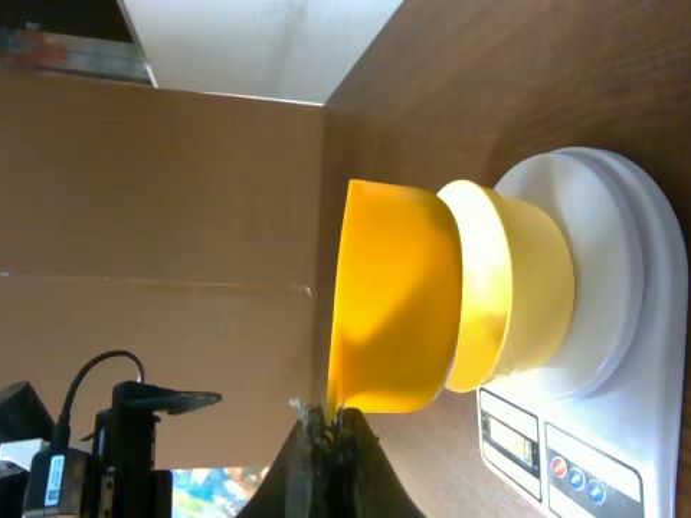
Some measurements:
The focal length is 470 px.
**Seen from the camera, which is farther off, the surface at (536, 438) or the surface at (271, 166)?
A. the surface at (536, 438)
B. the surface at (271, 166)**
B

**Seen from the camera, which is farther off, the surface at (196, 382) or the surface at (504, 141)?
A. the surface at (196, 382)
B. the surface at (504, 141)**
A

**Seen from the camera, which is farther off, the surface at (583, 410) or the surface at (20, 35)?
A. the surface at (583, 410)
B. the surface at (20, 35)**
B

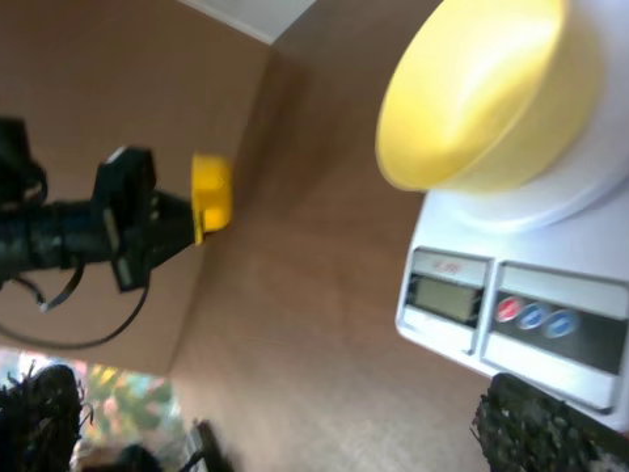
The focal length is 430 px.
**Seen from the camera, which is farther off, the surface at (412, 146) or the surface at (627, 425)?
A. the surface at (412, 146)
B. the surface at (627, 425)**
A

**Seen from the camera, which is farther off, the surface at (264, 355) or the surface at (586, 62)?
A. the surface at (264, 355)
B. the surface at (586, 62)**
A

**Seen from the camera, which is farther off, the surface at (278, 408) or the surface at (43, 28)?
A. the surface at (43, 28)
B. the surface at (278, 408)**
A

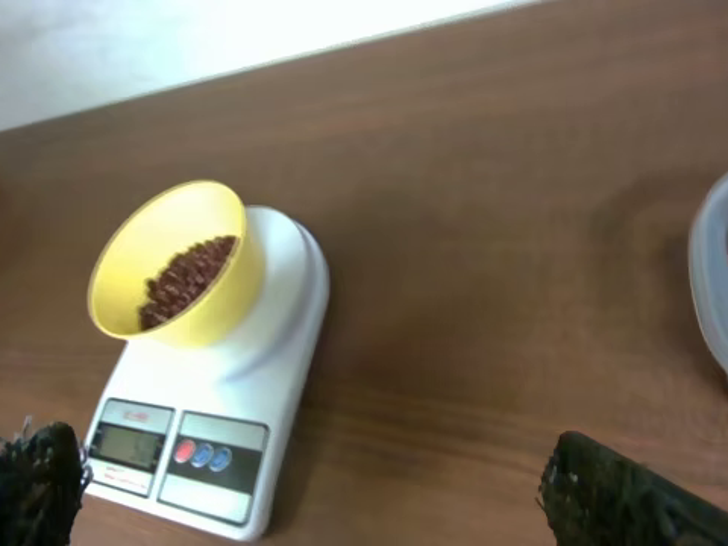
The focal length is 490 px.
**Seen from the camera, which is farther off, the surface at (235, 119) or the surface at (163, 225)?
A. the surface at (235, 119)
B. the surface at (163, 225)**
A

**Seen from the camera, which is farther off, the surface at (202, 307) or the surface at (44, 322)?
A. the surface at (44, 322)
B. the surface at (202, 307)**
A

**Seen from the camera, which is farther off, the surface at (284, 64) or the surface at (599, 43)?
A. the surface at (284, 64)
B. the surface at (599, 43)**
A

